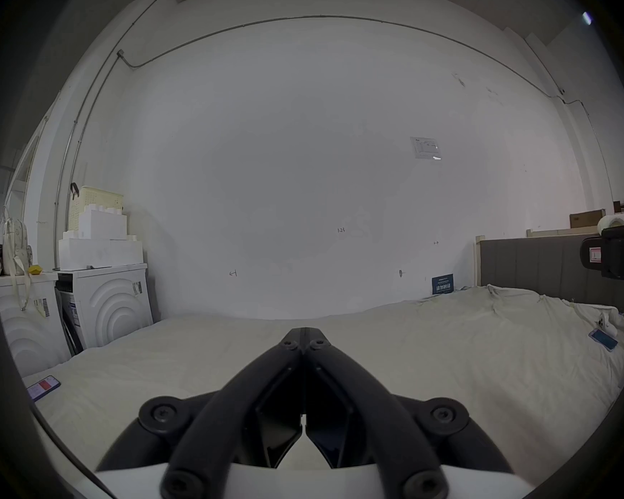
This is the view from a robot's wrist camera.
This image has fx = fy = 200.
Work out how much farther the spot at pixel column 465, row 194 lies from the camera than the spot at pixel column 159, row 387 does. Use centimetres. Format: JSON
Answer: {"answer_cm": 76}
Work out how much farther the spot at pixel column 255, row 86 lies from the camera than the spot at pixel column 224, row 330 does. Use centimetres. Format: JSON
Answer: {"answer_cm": 24}
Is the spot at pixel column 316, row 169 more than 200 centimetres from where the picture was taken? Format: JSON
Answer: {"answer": false}
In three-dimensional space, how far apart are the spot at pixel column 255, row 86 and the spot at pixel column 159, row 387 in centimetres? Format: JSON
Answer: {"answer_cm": 175}
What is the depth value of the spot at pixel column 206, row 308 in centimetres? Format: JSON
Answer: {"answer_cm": 114}
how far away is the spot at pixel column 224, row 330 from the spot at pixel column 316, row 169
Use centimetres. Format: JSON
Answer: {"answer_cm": 101}
